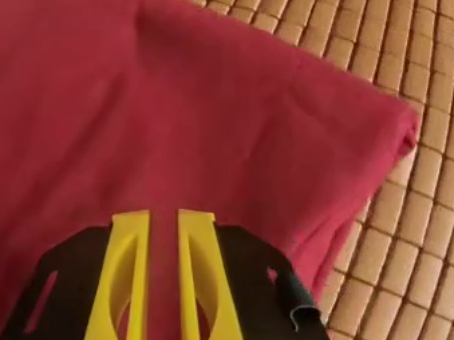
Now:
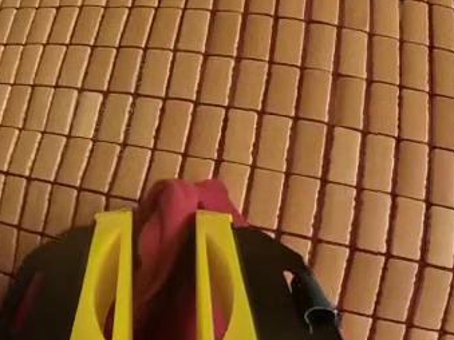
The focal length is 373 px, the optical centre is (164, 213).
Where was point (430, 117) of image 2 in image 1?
[334, 24]
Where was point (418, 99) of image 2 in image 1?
[327, 12]
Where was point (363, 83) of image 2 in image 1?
out of view
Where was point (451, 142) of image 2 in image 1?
[348, 41]
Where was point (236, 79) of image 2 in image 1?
out of view
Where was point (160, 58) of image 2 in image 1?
out of view
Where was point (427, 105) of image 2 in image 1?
[334, 17]
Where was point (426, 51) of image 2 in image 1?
out of view
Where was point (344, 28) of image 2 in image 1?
out of view
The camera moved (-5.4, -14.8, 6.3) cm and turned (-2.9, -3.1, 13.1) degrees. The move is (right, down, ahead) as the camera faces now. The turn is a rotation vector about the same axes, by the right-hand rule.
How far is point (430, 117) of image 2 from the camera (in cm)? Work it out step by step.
Match in image 1: (334, 24)
Lens distortion: too large to triangulate
Depth by eye ≈ 20.6 cm
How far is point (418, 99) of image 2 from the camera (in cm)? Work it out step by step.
Match in image 1: (327, 12)
Lens distortion: too large to triangulate
Depth by eye ≈ 20.9 cm
